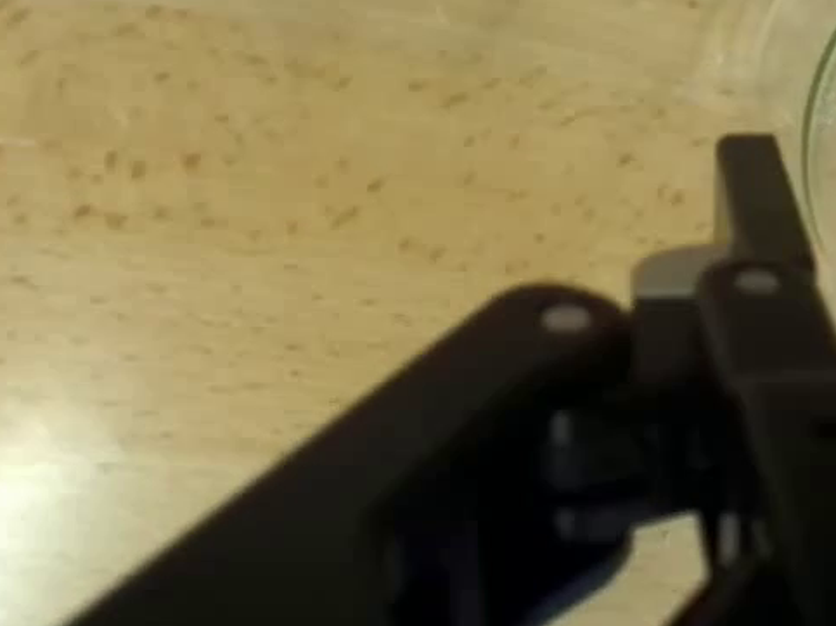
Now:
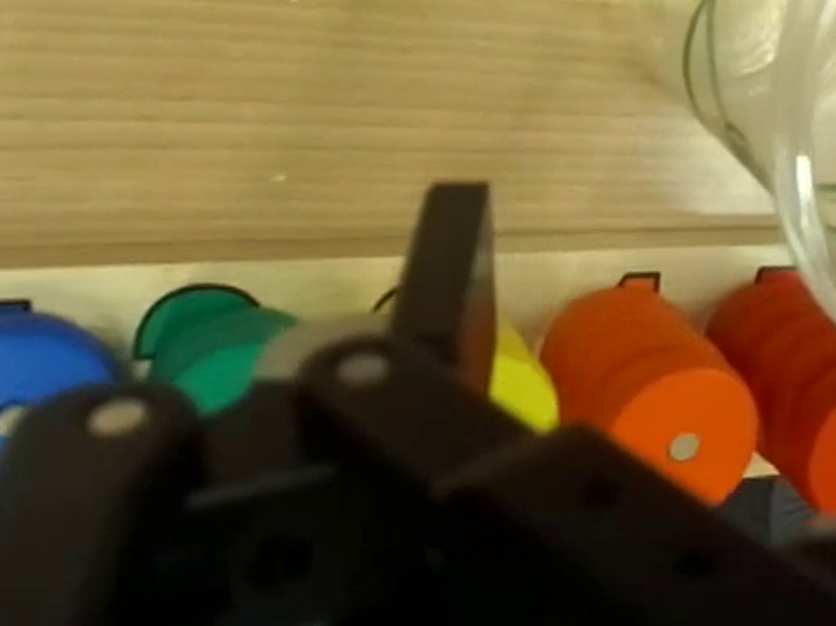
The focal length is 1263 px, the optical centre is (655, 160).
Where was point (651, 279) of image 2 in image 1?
out of view
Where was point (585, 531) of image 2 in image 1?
on the gripper
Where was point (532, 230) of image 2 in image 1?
out of view
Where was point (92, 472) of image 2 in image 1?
on the gripper
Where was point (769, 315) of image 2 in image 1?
out of view
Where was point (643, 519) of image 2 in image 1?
on the gripper
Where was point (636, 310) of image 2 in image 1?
out of view
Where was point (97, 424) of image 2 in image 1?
on the gripper
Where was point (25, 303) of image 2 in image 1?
out of view
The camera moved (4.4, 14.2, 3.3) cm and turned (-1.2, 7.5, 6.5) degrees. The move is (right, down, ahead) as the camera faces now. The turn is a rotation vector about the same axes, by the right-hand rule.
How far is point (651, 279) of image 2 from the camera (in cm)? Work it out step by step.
Same point in image 1: out of view, so can't triangulate
Depth ≈ 29.4 cm
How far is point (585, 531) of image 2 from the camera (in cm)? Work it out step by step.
Same point in image 1: it moves with the camera, so can't triangulate
Depth ≈ 8.6 cm
